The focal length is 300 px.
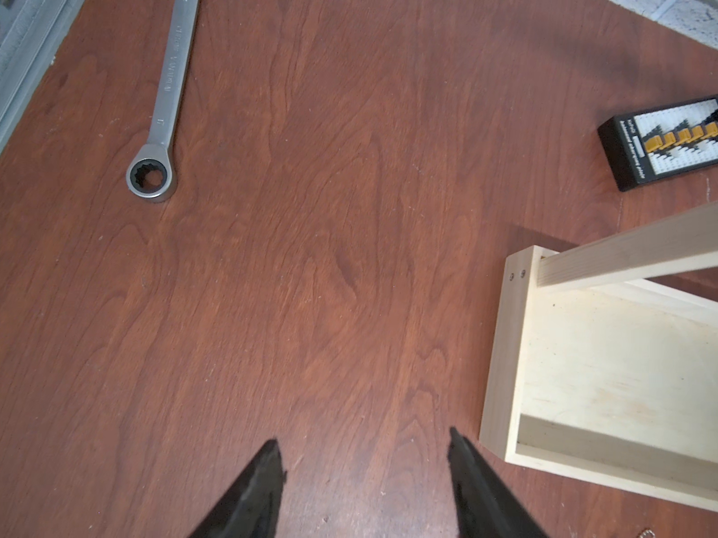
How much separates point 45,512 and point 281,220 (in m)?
0.245

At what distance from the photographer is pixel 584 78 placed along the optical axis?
315 millimetres

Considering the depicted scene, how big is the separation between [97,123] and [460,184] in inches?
12.18

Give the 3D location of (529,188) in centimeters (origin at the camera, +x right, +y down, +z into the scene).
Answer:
(16.3, -7.1, 28.5)

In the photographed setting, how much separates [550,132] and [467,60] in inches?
4.19

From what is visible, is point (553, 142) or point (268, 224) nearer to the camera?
point (268, 224)

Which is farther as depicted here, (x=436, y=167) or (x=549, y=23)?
(x=549, y=23)

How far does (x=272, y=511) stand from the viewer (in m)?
0.076

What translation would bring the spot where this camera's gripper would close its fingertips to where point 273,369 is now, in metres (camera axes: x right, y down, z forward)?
(-0.069, 0.020, 0.141)

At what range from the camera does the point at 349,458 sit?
22.8 centimetres

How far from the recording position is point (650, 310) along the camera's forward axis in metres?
0.271

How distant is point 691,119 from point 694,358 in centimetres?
22.4

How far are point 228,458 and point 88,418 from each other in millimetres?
100

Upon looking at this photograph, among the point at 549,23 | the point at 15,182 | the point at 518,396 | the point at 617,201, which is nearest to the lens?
the point at 518,396

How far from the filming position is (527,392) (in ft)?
0.814

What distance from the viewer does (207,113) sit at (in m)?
0.267

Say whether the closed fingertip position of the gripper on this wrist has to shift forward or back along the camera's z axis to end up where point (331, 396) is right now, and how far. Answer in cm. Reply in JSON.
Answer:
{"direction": "forward", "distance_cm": 14.1}

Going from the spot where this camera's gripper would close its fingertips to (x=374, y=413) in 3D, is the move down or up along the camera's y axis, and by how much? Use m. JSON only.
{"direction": "down", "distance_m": 0.054}

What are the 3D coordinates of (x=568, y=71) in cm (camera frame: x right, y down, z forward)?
(22.0, -19.4, 31.5)

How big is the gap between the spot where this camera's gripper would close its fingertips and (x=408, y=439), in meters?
0.163

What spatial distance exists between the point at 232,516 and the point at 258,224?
0.216 m

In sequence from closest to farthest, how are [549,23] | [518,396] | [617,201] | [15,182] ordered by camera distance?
1. [518,396]
2. [15,182]
3. [617,201]
4. [549,23]

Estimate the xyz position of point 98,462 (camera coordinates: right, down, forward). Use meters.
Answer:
(-0.181, 0.126, 0.213)

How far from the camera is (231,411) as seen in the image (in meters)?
0.226

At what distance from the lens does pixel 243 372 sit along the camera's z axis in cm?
23.2

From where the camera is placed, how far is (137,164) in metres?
0.242

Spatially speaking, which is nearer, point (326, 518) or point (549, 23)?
point (326, 518)
